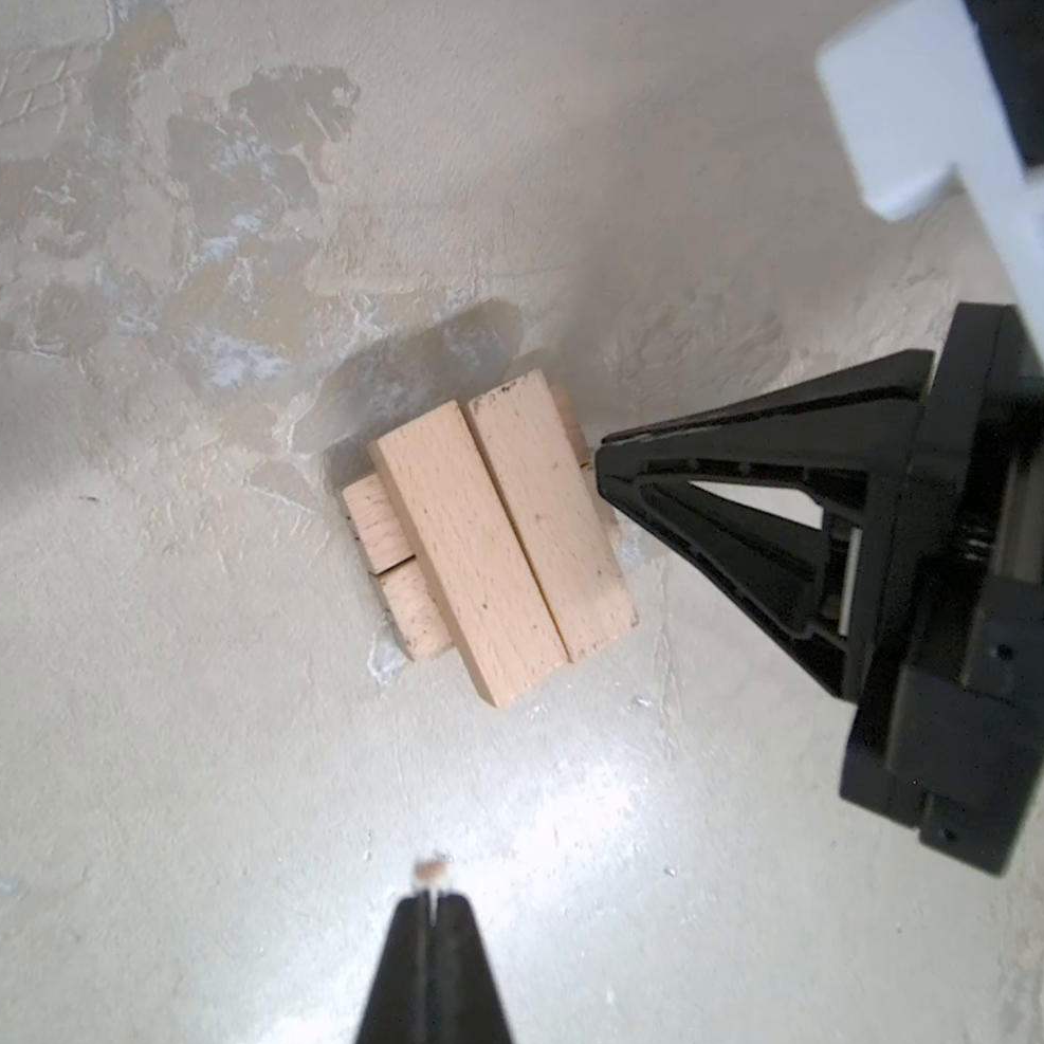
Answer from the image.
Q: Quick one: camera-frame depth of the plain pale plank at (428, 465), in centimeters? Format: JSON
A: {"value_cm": 18.9}
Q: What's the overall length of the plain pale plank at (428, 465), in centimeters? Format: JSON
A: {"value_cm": 7.5}
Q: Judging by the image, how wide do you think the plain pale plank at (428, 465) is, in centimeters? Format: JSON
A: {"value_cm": 2.7}
